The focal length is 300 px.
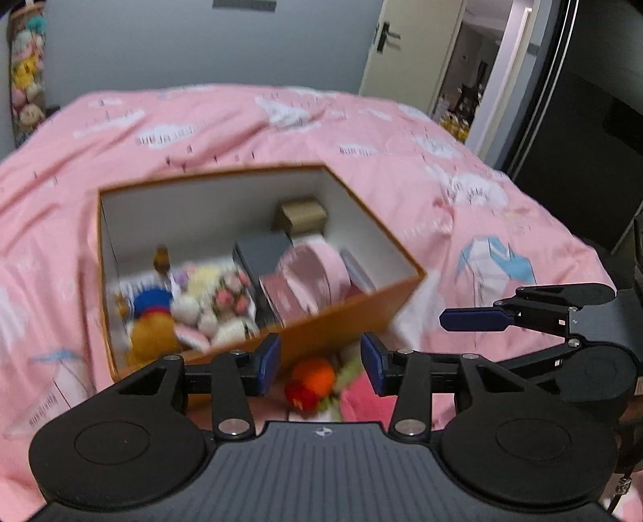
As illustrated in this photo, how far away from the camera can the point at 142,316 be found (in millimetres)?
240

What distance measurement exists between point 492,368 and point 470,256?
1.016 feet

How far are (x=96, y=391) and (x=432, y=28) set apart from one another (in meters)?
2.778

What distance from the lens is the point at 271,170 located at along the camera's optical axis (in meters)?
0.363

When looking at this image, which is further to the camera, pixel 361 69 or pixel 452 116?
pixel 452 116

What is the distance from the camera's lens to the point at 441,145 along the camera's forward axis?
0.992 metres

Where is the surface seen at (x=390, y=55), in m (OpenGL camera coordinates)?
(0.511, 1.620, -1.820)

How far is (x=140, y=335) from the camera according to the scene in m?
0.222

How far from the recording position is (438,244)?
1.267 ft

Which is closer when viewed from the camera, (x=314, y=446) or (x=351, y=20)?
(x=314, y=446)

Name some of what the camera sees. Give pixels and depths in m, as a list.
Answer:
- orange box (354, 309): 0.255 m
- pink bed (241, 129): 0.625 m

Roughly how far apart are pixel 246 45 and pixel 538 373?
220.0 centimetres

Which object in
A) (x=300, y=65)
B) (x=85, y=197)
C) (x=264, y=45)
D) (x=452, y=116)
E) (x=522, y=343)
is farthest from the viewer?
(x=452, y=116)

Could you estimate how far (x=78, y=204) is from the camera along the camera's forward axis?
11.99 inches

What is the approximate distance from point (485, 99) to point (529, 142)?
1.558 m

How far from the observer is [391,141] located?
0.895 m

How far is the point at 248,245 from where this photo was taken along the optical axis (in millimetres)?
371

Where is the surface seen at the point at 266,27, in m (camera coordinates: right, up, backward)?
(-0.378, 1.616, -1.506)
